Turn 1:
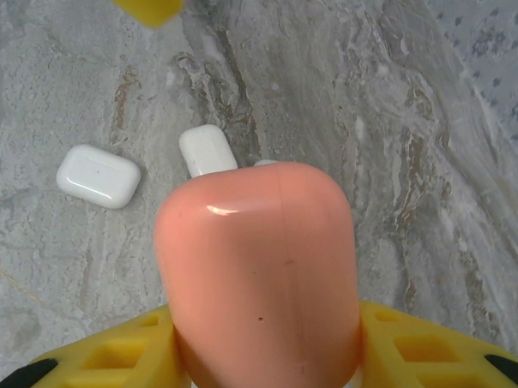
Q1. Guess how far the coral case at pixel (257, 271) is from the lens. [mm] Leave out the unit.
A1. 65

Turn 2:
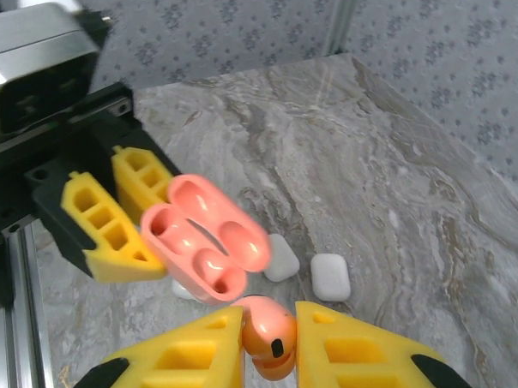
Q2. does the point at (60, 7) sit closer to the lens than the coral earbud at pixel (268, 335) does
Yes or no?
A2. no

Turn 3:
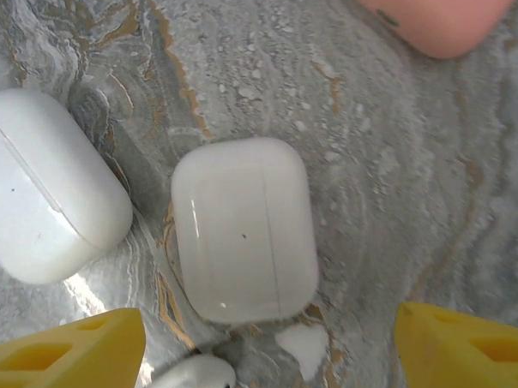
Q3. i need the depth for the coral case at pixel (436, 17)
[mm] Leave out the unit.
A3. 105

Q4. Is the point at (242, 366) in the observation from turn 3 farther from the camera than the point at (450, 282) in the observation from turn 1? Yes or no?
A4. no

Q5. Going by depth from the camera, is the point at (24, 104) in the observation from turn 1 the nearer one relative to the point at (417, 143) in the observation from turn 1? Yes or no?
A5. yes

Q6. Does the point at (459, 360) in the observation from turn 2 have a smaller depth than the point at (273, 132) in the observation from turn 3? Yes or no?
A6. no

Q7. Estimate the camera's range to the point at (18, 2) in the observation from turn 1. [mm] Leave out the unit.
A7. 318

